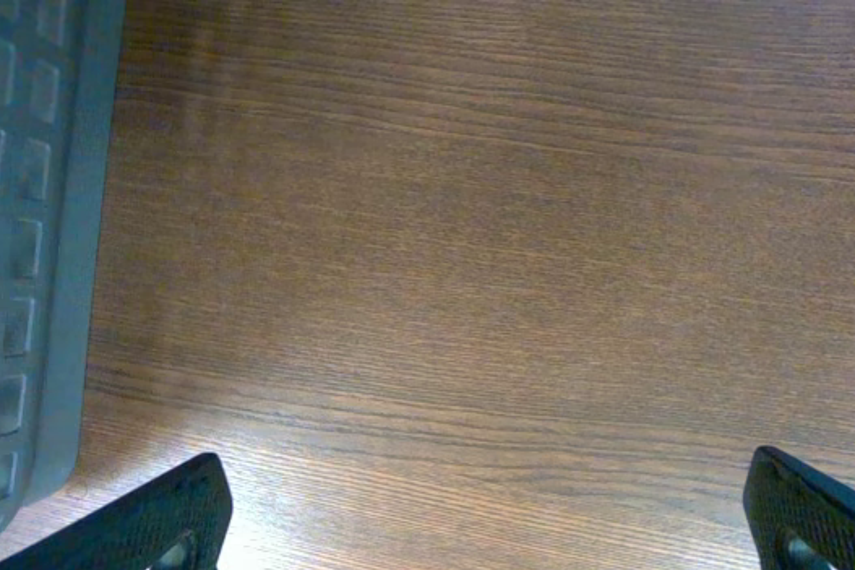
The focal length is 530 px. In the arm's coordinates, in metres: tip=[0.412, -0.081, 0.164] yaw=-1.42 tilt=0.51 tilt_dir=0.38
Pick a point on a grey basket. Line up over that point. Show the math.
Grey basket: pixel (44, 41)
Going straight down, the gripper lands at: (533, 374)
Offset right in the image ≈ -0.222 m
Offset up in the image ≈ 0.155 m
Image right, in the arm's axes = (cos(yaw), sin(yaw)) = (cos(-1.42), sin(-1.42)) = (0.150, -0.989)
Image up, in the arm's axes = (-sin(yaw), cos(yaw)) = (0.989, 0.150)
Move = offset right * image right + offset up * image up = -0.222 * (0.150, -0.989) + 0.155 * (0.989, 0.150) = (0.120, 0.243) m
New position = tip + move = (0.412, -0.081) + (0.120, 0.243) = (0.532, 0.162) m
Length of the move = sqrt(0.120^2 + 0.243^2) = 0.271 m
Lined up to begin with (within 0.02 m)? 0.271 >= 0.02, so no
